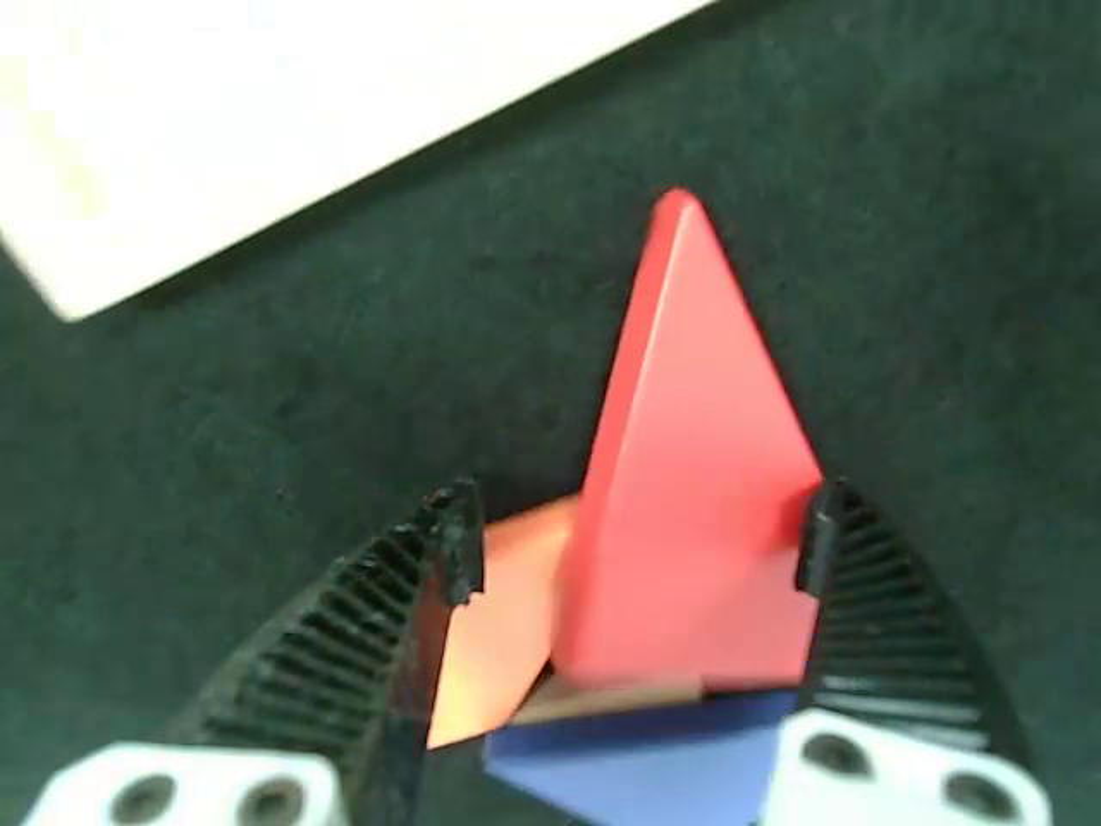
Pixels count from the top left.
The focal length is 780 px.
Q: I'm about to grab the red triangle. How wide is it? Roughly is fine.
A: Approximately 3 centimetres.
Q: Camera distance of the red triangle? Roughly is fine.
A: Approximately 12 centimetres.
